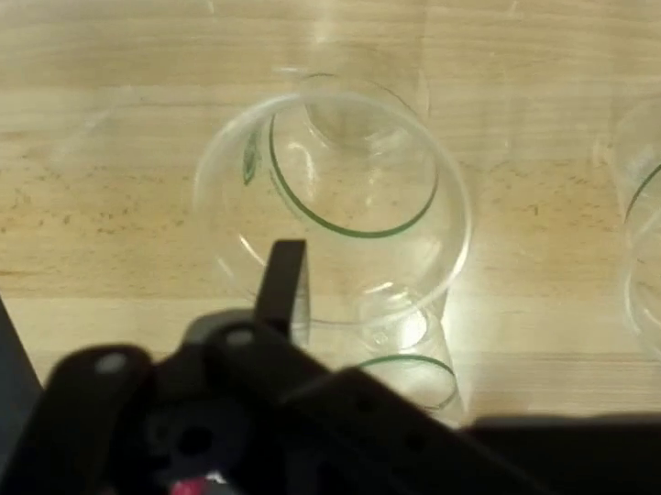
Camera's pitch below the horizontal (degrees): 55
